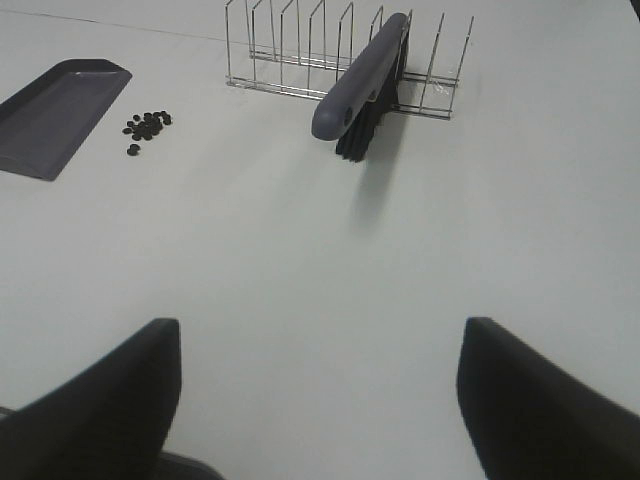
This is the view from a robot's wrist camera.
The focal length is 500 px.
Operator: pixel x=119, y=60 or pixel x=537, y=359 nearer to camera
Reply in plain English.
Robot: Pixel x=537, y=359.
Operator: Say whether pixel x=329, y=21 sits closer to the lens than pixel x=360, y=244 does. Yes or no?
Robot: no
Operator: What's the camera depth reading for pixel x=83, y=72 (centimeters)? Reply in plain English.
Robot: Its depth is about 68.6 cm.
